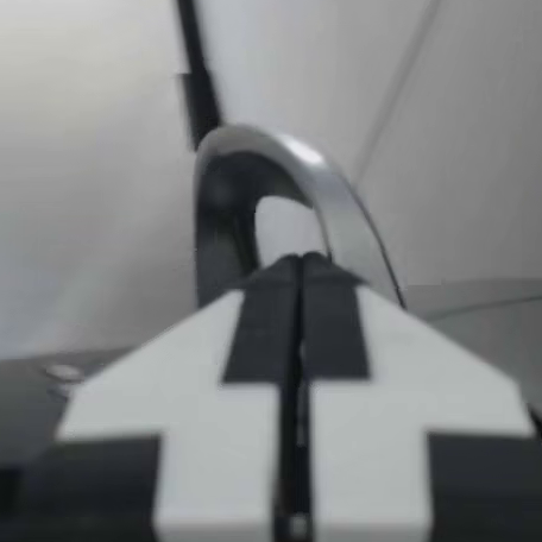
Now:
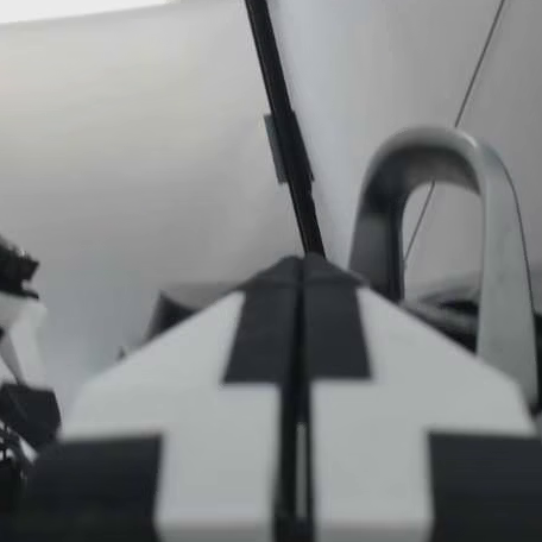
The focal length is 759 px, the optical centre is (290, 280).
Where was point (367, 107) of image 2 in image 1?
[292, 72]
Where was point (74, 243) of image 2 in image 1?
out of view
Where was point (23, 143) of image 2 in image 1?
out of view
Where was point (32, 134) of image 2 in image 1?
out of view
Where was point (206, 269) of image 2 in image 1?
[107, 242]
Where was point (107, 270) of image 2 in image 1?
out of view
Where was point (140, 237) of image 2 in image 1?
[32, 203]
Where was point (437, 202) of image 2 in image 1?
[366, 189]
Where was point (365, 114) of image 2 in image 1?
[289, 80]
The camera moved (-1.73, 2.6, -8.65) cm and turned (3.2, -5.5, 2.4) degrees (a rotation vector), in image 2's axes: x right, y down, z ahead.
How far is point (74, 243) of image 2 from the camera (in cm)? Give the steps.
In image 1: out of view, so can't triangulate
Depth ≈ 92.5 cm
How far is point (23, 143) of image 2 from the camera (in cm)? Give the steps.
In image 1: out of view, so can't triangulate
Depth ≈ 88.7 cm
